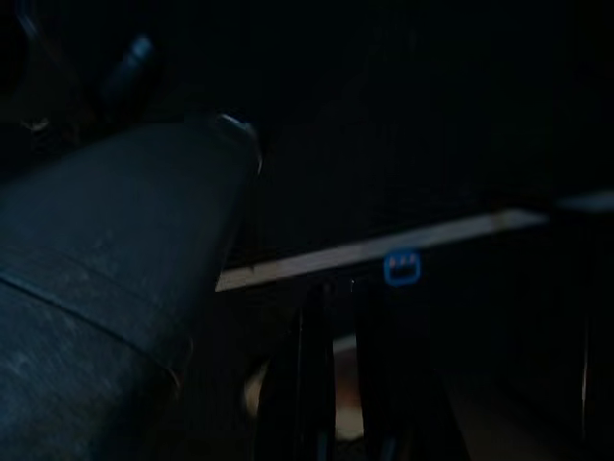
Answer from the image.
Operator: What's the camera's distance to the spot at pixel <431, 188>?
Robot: about 539 millimetres
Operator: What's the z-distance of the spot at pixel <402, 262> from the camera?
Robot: about 551 millimetres
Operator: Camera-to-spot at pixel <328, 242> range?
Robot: about 547 millimetres
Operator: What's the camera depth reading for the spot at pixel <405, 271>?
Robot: about 552 millimetres
